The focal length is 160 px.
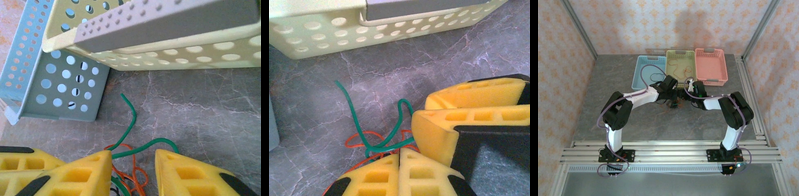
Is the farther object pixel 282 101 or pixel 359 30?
pixel 282 101

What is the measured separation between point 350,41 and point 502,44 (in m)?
0.18

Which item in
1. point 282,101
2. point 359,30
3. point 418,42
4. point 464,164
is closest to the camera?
point 464,164

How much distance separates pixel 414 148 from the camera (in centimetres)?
15.3

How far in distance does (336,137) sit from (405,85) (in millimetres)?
79

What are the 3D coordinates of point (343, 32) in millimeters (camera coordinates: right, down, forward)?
(-37, -44, 108)

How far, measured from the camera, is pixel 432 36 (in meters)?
0.17

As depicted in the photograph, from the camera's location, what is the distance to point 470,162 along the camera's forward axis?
6.6 cm

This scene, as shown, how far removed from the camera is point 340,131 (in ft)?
0.46

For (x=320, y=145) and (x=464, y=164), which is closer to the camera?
(x=464, y=164)

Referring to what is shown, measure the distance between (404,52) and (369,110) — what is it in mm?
67

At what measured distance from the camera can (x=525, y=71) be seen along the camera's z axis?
0.20m

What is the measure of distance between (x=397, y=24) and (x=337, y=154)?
11.7 centimetres

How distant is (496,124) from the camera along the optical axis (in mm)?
65

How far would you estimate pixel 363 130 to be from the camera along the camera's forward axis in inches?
5.70

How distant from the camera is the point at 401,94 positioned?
0.16m

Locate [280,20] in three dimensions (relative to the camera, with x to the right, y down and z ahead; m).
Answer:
(-0.055, -0.036, 0.075)

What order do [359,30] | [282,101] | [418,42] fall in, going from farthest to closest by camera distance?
[418,42], [282,101], [359,30]

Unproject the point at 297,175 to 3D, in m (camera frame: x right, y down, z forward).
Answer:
(-0.081, 0.063, 0.129)

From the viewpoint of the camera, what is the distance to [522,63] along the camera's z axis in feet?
0.65

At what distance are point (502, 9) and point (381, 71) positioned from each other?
17.4 centimetres

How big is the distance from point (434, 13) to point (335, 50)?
86 millimetres
